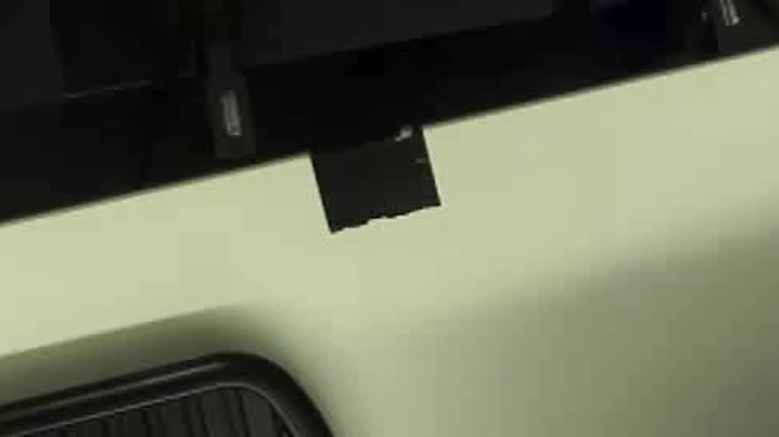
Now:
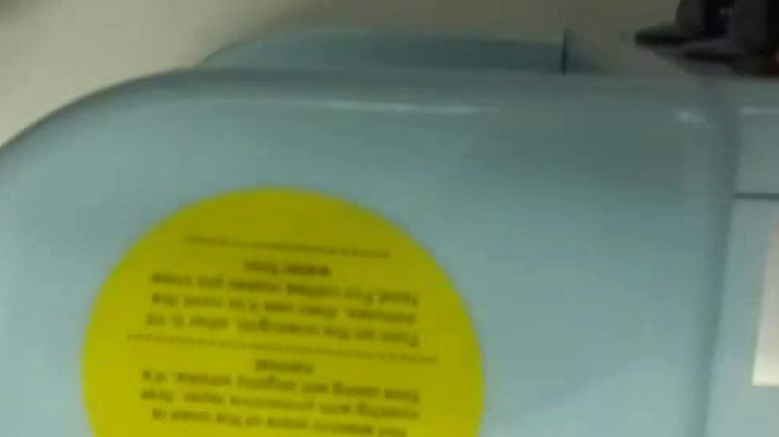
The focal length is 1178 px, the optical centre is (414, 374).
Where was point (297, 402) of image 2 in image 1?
out of view
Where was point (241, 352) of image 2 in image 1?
out of view
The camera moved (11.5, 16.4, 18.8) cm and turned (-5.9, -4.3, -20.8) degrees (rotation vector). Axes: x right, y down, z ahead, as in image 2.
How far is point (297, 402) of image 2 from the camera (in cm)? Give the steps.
In image 1: out of view, so can't triangulate
Depth by eye: about 20.0 cm
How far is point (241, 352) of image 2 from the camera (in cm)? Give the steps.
In image 1: out of view, so can't triangulate
Depth by eye: about 19.8 cm
